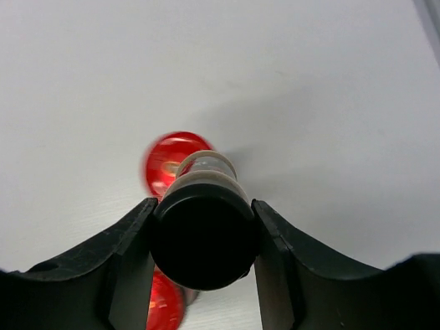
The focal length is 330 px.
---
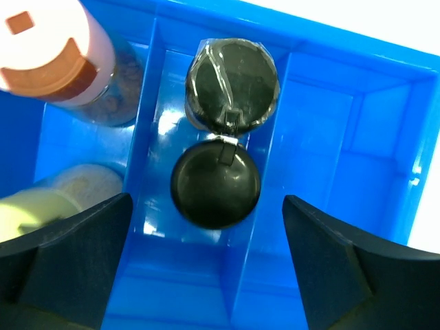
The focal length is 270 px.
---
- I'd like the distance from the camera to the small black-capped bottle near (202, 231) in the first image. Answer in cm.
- 11.8 cm.
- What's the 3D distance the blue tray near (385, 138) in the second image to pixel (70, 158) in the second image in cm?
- 23.2 cm.
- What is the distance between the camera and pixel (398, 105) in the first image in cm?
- 40.2 cm.
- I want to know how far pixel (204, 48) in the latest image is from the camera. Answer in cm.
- 11.0 cm.
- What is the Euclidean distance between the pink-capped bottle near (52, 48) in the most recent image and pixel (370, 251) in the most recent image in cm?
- 12.7 cm.
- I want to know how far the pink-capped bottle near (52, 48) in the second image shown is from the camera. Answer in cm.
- 10.1 cm.
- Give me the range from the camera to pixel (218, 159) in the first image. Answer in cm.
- 20.1 cm.
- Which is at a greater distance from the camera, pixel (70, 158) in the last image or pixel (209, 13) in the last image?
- Pixel (70, 158) in the last image.
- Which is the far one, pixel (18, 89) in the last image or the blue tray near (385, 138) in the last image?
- The blue tray near (385, 138) in the last image.
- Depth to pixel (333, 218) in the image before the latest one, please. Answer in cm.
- 39.1 cm.
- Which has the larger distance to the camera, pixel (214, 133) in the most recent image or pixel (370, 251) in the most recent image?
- Pixel (214, 133) in the most recent image.
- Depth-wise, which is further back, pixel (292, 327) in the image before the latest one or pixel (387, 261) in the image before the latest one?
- Pixel (387, 261) in the image before the latest one.
